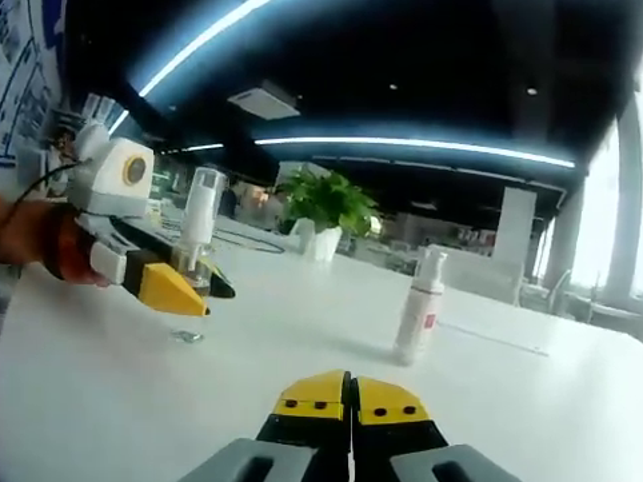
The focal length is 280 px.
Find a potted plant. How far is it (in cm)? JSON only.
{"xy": [326, 206], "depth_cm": 91.7}
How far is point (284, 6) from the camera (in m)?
1.887
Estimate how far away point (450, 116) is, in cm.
317.9
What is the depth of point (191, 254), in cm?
16.7
